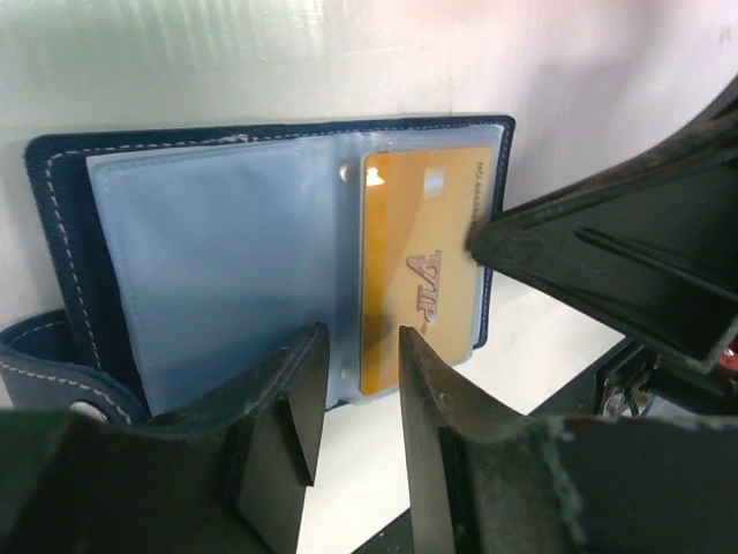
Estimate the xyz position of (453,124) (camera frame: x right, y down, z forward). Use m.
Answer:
(0.027, -0.053, 0.152)

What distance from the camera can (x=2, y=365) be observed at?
0.09 meters

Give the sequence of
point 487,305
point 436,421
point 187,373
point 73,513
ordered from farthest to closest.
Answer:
1. point 487,305
2. point 187,373
3. point 436,421
4. point 73,513

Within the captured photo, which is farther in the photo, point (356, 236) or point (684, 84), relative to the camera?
point (684, 84)

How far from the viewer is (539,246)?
157 mm

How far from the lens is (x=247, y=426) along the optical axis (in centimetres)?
6.8

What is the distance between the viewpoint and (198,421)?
7.0 cm

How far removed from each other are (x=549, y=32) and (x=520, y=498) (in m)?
0.19

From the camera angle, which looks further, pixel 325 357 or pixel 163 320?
pixel 325 357

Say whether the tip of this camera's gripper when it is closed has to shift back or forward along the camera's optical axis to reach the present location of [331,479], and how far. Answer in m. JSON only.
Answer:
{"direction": "forward", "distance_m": 0.040}

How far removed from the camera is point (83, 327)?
102 mm

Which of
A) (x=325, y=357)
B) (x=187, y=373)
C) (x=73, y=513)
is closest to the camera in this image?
(x=73, y=513)

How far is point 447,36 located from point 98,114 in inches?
4.19

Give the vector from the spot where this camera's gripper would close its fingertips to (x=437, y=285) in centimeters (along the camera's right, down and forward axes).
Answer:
(2.8, -1.5, 1.7)

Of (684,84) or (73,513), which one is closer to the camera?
(73,513)

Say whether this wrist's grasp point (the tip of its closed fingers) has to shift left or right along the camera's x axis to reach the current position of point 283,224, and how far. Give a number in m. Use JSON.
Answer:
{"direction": "left", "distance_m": 0.020}

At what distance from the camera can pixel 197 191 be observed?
0.350 ft

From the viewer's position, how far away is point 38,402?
0.09 m

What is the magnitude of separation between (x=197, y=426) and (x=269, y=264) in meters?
0.06

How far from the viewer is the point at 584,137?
215 mm

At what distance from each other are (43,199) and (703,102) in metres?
0.35

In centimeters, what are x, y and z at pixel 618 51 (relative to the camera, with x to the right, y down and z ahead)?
(11.4, -10.7, 20.8)

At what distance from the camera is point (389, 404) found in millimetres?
195

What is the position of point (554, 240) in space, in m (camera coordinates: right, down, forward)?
(0.062, -0.014, 0.154)

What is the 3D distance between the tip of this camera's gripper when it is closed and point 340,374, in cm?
1.9

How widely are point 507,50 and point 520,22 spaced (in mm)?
11

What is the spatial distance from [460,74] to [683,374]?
33.7cm
